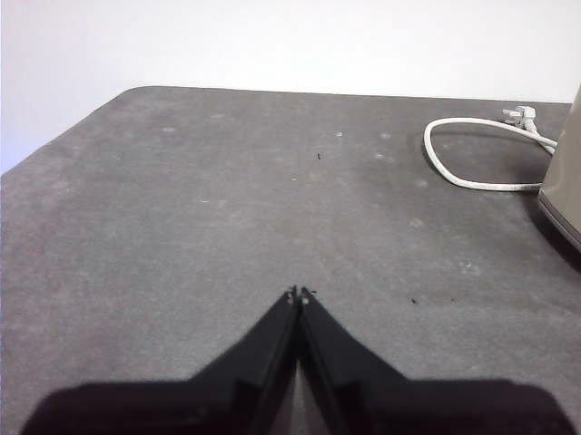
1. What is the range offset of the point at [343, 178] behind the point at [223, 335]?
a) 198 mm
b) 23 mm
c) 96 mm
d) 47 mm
a
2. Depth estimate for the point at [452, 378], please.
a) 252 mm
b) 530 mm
a
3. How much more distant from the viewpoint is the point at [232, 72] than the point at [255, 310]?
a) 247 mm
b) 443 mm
b
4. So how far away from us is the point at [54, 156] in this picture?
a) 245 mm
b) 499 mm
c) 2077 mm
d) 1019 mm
b
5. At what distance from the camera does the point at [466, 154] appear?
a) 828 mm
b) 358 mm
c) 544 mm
c
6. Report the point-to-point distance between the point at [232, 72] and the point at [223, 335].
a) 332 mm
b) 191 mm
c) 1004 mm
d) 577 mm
d
